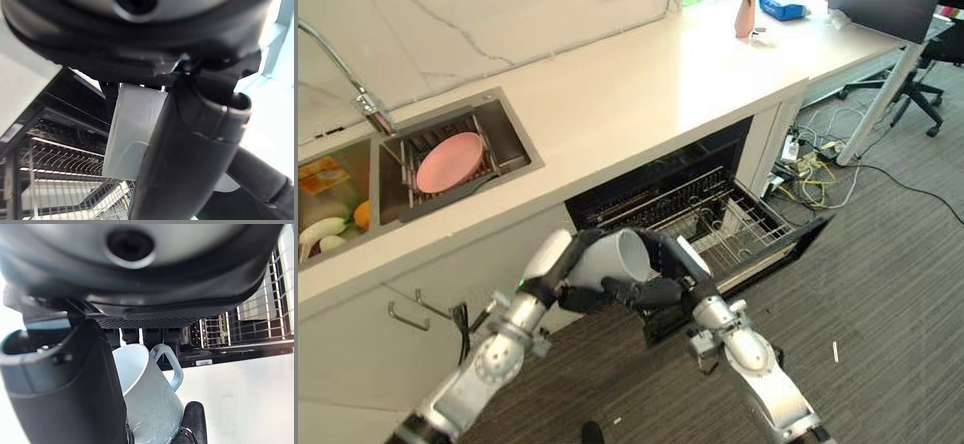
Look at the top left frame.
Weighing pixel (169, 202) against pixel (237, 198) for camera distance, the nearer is pixel (169, 202).
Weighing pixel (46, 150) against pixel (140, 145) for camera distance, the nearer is pixel (140, 145).
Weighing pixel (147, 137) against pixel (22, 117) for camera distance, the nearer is pixel (147, 137).
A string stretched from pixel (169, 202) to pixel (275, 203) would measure 6.9 centimeters.
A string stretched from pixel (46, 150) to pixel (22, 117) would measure 14.8 centimeters.
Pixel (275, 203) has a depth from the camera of 8.4 centimeters.
